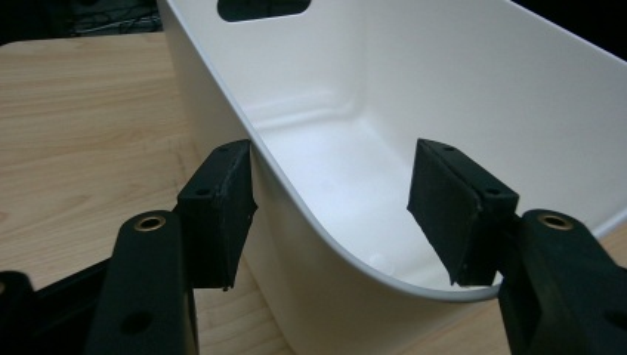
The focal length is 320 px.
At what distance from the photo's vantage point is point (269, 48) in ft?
0.967

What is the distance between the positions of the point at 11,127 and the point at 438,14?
1.194ft

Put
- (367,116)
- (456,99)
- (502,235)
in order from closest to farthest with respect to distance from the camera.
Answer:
(502,235) < (456,99) < (367,116)

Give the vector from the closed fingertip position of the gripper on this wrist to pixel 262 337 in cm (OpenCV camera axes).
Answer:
(-3.6, 10.3, 8.8)

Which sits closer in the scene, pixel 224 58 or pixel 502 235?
pixel 502 235

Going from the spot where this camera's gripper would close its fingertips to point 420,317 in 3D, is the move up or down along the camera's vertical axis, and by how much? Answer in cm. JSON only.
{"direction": "down", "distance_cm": 4.2}

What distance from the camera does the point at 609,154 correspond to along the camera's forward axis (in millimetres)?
178

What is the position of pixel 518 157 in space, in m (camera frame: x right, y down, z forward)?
(0.140, -0.014, 0.219)

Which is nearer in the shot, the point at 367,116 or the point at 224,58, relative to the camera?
the point at 224,58

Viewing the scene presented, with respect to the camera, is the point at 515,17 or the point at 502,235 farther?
the point at 515,17

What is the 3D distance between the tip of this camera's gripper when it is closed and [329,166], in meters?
0.178

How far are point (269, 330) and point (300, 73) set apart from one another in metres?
0.229

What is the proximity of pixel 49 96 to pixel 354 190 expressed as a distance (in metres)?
0.297

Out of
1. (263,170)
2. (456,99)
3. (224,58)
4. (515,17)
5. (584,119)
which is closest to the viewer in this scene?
(263,170)

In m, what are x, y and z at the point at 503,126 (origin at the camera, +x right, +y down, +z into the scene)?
(0.134, -0.036, 0.225)

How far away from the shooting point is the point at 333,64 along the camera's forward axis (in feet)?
1.047

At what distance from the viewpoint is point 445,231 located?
90 mm

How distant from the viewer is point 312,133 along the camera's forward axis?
0.306 meters

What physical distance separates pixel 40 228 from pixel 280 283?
0.189 meters

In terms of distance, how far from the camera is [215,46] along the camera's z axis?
276mm

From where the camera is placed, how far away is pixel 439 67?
0.843 ft

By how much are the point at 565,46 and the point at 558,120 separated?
0.043 m

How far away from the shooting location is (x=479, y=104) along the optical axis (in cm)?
23.6

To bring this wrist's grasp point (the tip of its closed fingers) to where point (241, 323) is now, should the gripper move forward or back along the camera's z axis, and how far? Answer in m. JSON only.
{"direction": "forward", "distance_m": 0.092}

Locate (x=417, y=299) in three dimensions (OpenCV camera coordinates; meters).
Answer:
(0.025, 0.029, 0.076)

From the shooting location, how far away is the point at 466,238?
3.12 inches

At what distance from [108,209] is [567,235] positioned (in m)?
0.264
